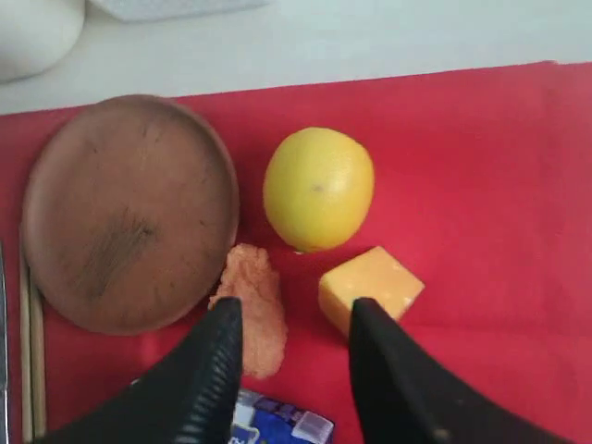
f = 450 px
- Direction check: does moving the plate seen at (125,213) to the yellow fruit seen at (320,189) mean going left or right in the image? Format: JSON
- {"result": "right"}
- Is a 7.3 centimetres forward movement of the gripper going to overshoot the yellow fruit seen at (320,189) with the fingertips? Format: JSON
- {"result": false}
